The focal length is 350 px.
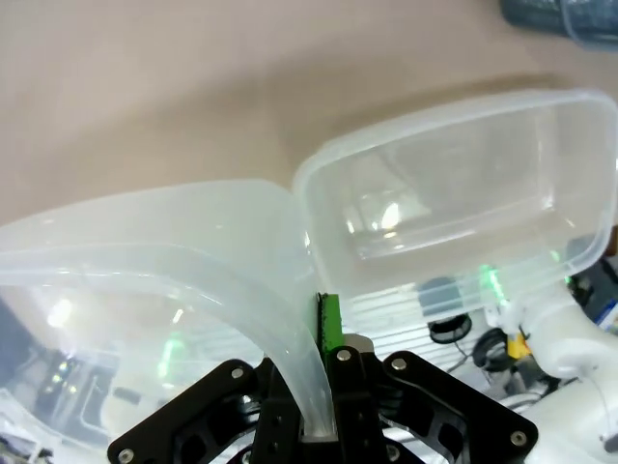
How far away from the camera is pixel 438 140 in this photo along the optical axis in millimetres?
351

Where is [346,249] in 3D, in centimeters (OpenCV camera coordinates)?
(4.6, 1.3, 43.1)

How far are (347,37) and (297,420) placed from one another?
12.77 inches

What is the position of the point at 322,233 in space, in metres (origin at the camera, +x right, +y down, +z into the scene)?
(0.015, -0.007, 0.419)

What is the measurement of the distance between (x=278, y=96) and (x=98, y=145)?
0.223 m

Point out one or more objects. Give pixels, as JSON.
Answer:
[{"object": "big tub", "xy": [232, 271]}]

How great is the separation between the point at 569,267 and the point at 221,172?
0.419 m

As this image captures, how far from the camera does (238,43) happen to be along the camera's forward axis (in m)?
0.302

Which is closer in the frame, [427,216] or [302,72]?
[302,72]

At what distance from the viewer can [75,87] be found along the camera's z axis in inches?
12.49

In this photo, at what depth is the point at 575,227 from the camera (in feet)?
1.323

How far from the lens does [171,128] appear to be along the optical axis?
1.146ft

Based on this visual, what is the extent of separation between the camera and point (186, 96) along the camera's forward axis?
33.0cm

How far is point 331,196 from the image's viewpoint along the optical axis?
391 millimetres

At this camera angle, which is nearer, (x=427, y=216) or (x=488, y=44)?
(x=488, y=44)

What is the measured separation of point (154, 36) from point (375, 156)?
0.268m

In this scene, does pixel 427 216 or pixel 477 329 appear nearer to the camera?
pixel 427 216

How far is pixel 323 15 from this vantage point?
11.31 inches
